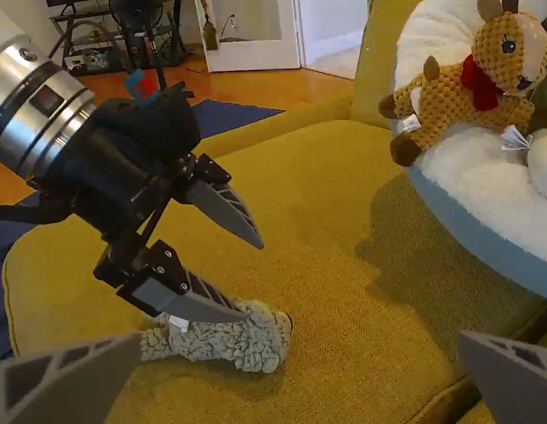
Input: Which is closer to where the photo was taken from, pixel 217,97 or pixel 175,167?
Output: Pixel 175,167 is closer.
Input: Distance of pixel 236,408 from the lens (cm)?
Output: It's roughly 37 cm from the lens.
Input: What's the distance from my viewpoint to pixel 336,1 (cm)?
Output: It's roughly 363 cm from the lens.
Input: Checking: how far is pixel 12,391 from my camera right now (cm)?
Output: Approximately 8 cm.
